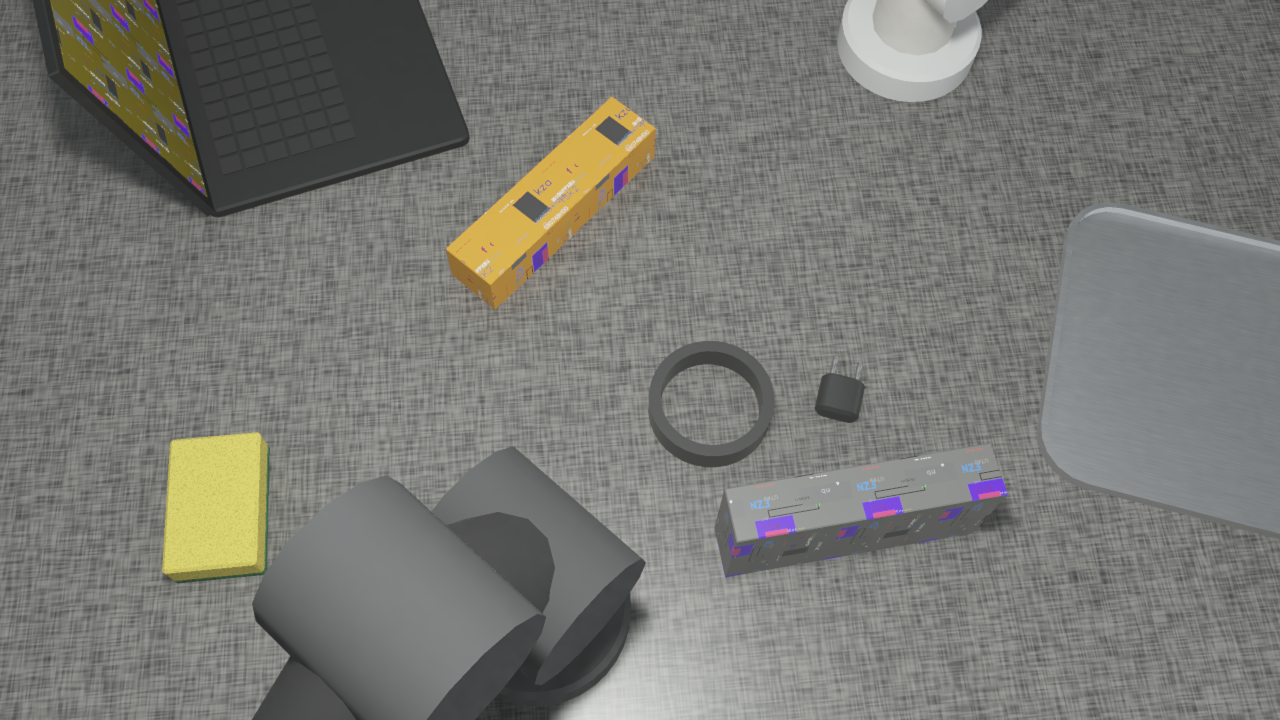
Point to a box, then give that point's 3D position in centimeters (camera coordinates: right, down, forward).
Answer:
(857,509), at (14.3, 9.8, 78.7)

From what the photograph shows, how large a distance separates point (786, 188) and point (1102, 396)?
300 millimetres

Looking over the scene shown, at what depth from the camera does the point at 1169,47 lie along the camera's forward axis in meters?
1.070

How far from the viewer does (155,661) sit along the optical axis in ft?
2.702

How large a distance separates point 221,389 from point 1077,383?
0.657 metres

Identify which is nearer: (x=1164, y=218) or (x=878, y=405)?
(x=878, y=405)

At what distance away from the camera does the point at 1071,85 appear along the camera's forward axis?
105.0cm

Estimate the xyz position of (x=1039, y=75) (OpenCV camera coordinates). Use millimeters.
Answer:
(352, -251, 1053)

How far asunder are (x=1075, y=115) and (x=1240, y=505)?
36.0 cm

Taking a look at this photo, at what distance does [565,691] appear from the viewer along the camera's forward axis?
0.789 meters

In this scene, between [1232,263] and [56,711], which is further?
[1232,263]

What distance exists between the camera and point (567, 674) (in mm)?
791

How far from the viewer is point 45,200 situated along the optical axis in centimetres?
97.8

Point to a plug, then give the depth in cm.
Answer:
[840,395], 89.9 cm

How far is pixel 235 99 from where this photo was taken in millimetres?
1009

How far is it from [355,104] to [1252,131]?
2.525ft

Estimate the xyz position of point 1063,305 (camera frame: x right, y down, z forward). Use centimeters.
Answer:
(33.4, -4.3, 94.5)

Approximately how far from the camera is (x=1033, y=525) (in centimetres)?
87.8

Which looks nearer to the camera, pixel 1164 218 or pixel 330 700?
pixel 330 700
